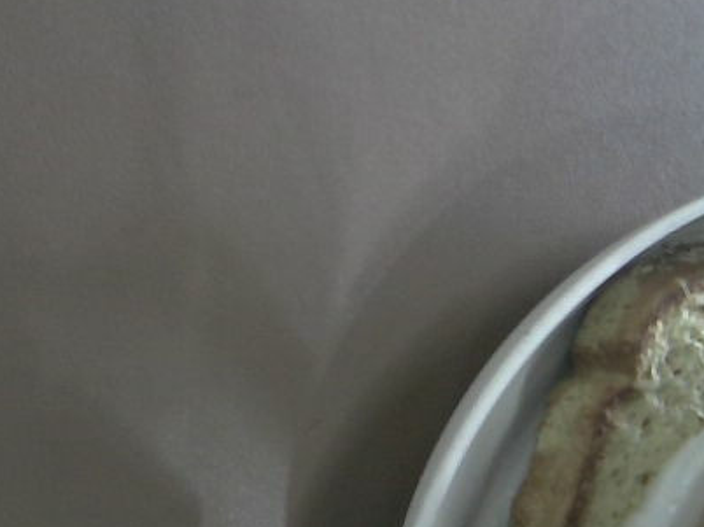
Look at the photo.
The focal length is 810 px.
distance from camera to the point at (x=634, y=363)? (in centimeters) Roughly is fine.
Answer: Maybe 16 cm.
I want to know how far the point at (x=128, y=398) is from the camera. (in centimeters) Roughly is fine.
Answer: The point at (x=128, y=398) sits about 16 cm away.
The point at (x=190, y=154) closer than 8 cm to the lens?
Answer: No
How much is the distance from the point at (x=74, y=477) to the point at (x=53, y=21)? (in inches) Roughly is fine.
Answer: roughly 3 in
